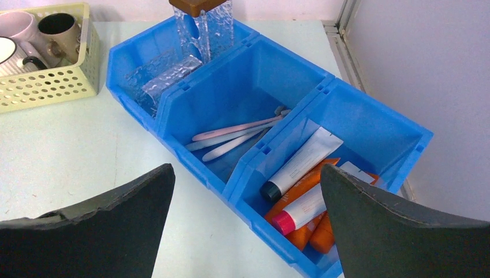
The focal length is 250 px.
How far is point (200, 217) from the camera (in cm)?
37.0
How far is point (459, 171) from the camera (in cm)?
34.9
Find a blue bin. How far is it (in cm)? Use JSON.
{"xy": [259, 78], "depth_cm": 48.4}
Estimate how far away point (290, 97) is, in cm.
46.1
